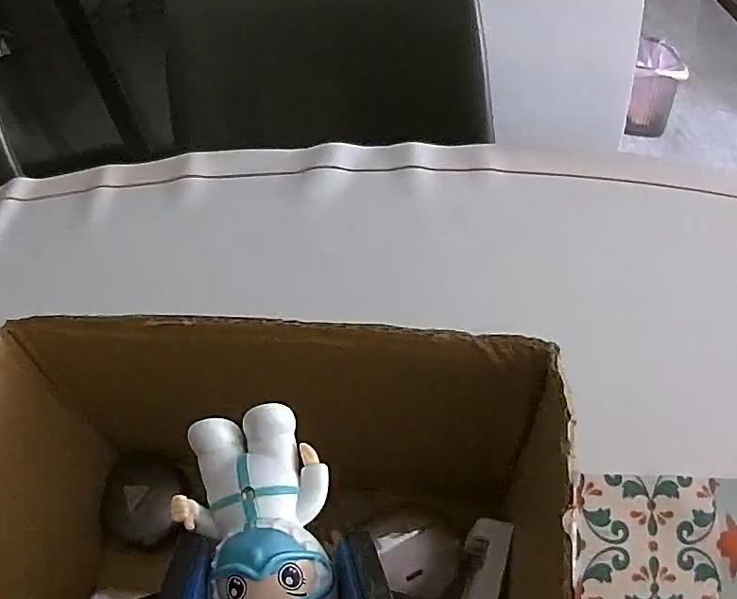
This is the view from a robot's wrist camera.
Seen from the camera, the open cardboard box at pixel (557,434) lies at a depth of 18 cm.
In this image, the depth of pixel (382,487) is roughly 29 cm.
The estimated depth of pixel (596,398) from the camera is 34 cm.
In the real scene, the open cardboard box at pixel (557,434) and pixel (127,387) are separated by 19 cm, point to point.
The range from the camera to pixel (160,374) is 23 cm.
